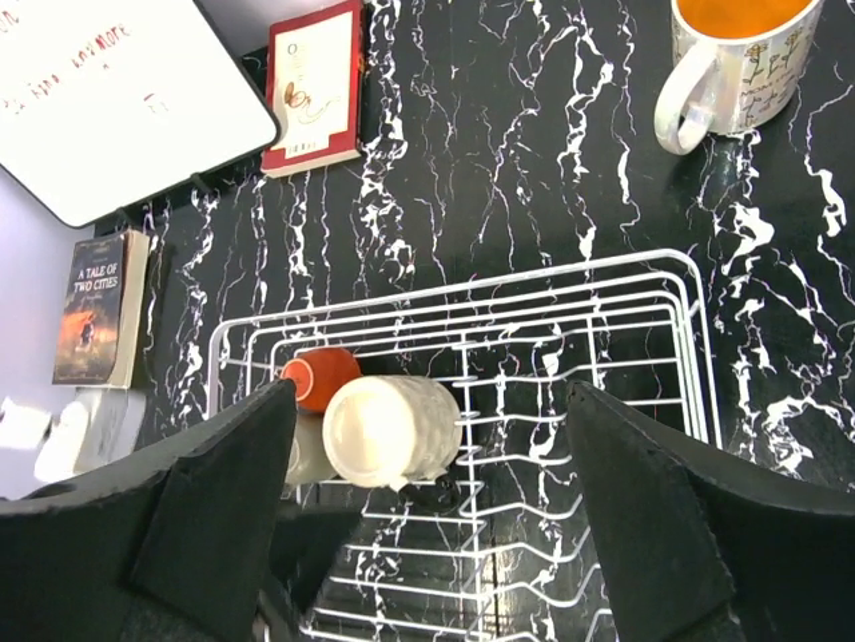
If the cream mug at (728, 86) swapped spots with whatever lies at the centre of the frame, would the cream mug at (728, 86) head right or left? left
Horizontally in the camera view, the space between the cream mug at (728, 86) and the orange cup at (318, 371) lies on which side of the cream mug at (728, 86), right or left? left
